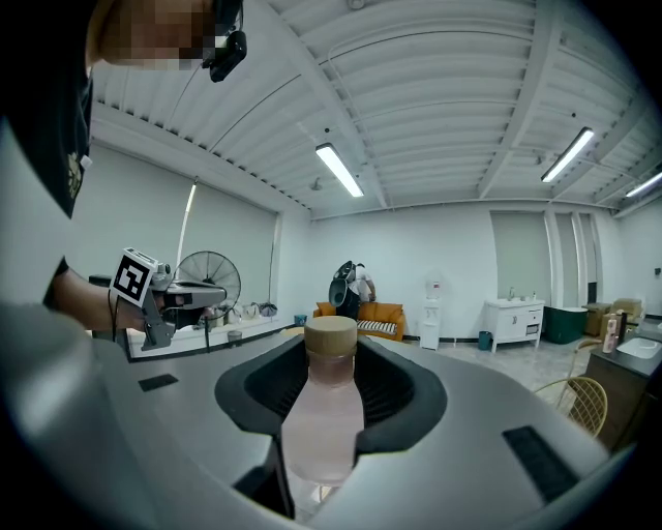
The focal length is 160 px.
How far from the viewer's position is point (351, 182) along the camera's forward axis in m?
2.09

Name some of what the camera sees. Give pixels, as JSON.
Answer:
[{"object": "container", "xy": [323, 415]}]

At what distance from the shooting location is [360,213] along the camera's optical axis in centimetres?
364.2

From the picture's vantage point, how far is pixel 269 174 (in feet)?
8.22

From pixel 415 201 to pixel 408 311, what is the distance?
221.2 centimetres

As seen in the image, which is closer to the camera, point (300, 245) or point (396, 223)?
point (396, 223)

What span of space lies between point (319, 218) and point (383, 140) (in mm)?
2591

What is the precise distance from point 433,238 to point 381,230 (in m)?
1.11

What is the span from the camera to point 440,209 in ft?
9.16

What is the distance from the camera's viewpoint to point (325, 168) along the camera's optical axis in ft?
7.75

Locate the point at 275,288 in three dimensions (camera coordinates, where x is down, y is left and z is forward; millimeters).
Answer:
(568, 1163, 3229)

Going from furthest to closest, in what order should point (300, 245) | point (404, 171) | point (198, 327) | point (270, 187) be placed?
point (300, 245) → point (270, 187) → point (404, 171) → point (198, 327)

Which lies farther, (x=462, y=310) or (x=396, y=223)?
(x=396, y=223)

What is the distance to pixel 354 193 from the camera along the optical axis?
2383 millimetres

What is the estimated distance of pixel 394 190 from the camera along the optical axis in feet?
9.38

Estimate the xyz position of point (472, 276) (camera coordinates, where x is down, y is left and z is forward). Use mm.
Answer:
(288, -2641, 2374)

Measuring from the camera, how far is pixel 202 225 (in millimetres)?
2094

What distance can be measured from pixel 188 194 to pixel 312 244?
2919mm
